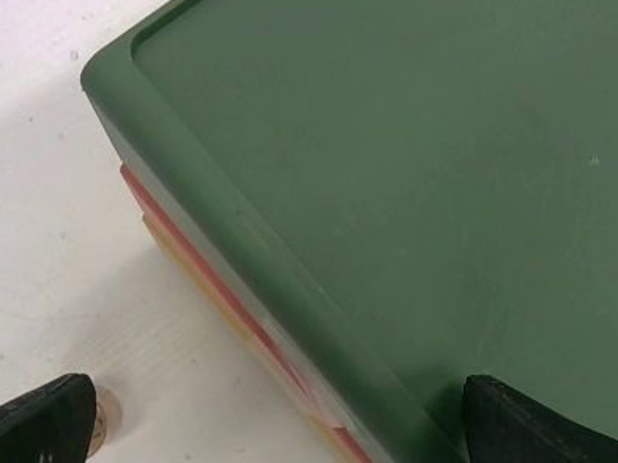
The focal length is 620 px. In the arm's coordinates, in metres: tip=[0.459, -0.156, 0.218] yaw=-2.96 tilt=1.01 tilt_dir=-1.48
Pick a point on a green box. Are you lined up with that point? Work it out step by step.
Green box: at (502, 155)
Going straight down, the gripper lands at: (241, 390)
Gap right in the picture ≈ 0.059 m
Gap up in the picture ≈ 0.059 m
Picture right, in the arm's axes = (cos(yaw), sin(yaw)) = (cos(-2.96), sin(-2.96)) = (-0.984, -0.181)
Picture up, in the arm's axes = (-sin(yaw), cos(yaw)) = (0.181, -0.984)
Move = gap right × picture right + gap up × picture up = 0.059 × (-0.984, -0.181) + 0.059 × (0.181, -0.984) = (-0.047, -0.069) m
New position = tip + move = (0.459, -0.156) + (-0.047, -0.069) = (0.412, -0.225) m
Length of the move = √((-0.047)² + (-0.069)²) = 0.083 m
Lined up (within 0.02 m)? 0.083 ≥ 0.02, so no
